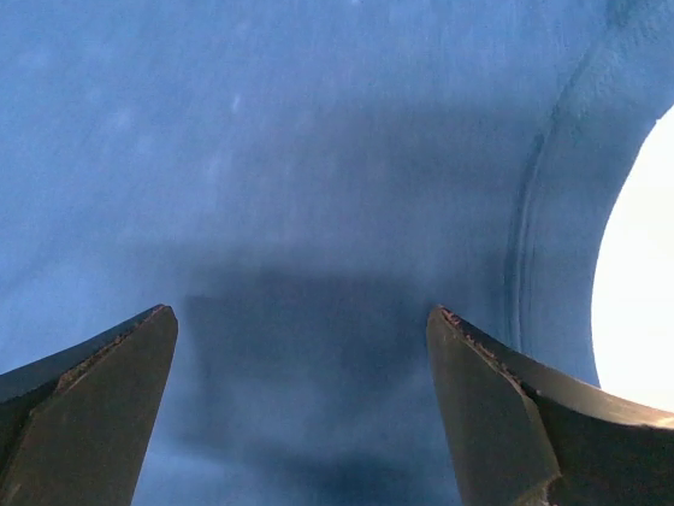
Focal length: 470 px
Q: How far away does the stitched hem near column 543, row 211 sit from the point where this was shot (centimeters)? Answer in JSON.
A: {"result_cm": 13.8}
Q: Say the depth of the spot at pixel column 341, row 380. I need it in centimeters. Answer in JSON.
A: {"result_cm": 15.8}
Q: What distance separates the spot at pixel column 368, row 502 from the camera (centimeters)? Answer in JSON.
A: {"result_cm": 17.3}
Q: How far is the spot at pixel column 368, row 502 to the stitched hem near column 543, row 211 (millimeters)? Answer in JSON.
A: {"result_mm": 121}
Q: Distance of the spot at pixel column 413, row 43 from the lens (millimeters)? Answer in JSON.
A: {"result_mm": 127}
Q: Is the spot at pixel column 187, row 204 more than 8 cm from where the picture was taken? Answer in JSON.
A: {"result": true}
